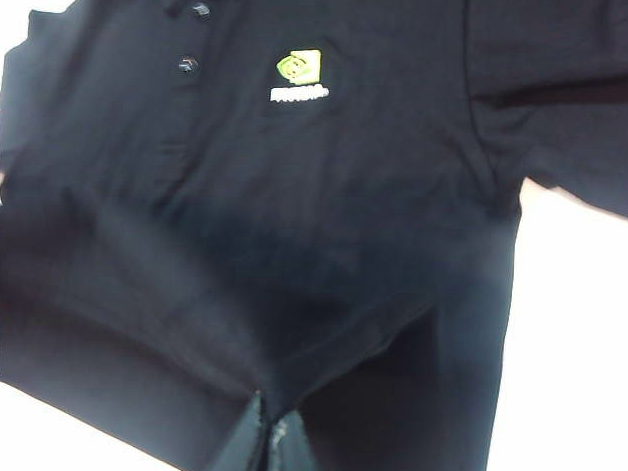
Between point (571,335) and point (266,237), the more distant from the lens is point (266,237).
The range from the camera to point (184,116) is 36.5 cm.
The depth of point (284,217) is 30.0 cm.
Of point (536,133) and point (610,262), the one nearer the lens is point (610,262).
